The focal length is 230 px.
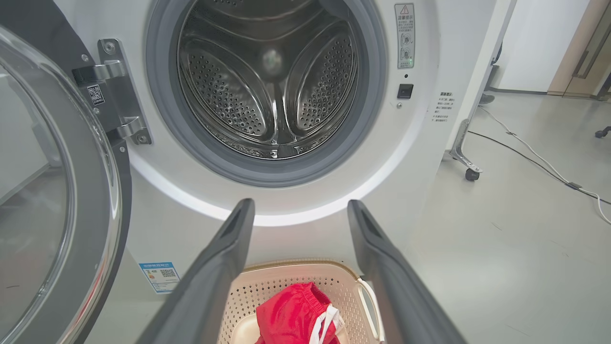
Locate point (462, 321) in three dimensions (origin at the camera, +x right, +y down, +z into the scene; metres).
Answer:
(0.353, 0.303, 0.513)

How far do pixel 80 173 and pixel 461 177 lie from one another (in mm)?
1254

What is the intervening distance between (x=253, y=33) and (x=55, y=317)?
2.047 feet

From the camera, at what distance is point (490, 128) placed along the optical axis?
162.6 cm

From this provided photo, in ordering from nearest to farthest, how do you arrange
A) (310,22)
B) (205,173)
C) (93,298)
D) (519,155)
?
1. (93,298)
2. (205,173)
3. (310,22)
4. (519,155)

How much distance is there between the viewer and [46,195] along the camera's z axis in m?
0.200

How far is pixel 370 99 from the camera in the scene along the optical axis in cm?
34.3

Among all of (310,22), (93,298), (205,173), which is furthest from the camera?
(310,22)

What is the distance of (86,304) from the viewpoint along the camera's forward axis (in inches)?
7.19

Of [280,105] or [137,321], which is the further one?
[280,105]

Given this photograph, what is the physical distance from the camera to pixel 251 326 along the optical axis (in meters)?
0.480

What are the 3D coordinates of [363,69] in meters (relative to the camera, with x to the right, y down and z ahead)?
(0.082, -0.168, 0.330)

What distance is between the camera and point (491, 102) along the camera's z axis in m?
2.279

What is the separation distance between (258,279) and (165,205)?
0.222m

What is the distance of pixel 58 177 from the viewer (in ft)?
0.682

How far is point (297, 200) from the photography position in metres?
0.432

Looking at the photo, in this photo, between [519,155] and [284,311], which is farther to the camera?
[519,155]

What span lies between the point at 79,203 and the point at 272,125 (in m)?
0.542

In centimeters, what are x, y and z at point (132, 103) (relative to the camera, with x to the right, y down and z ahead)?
(-23.2, -11.1, 30.4)

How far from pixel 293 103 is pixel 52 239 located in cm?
57.9

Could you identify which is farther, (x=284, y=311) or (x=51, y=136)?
(x=284, y=311)

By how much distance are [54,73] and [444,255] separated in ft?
2.723

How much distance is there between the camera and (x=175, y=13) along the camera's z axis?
262mm
